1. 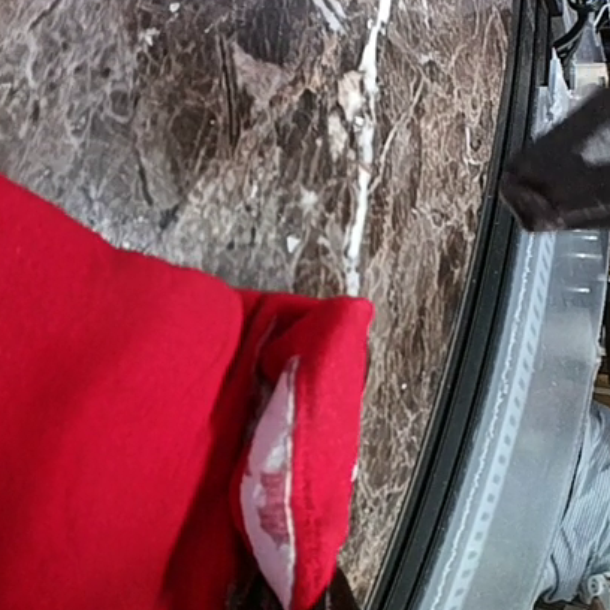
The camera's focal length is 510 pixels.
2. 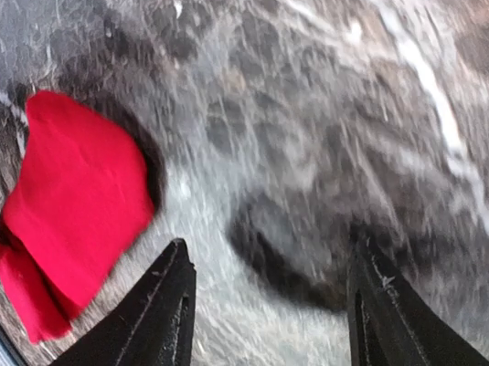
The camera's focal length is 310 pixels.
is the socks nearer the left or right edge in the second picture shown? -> left
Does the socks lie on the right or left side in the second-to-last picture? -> left
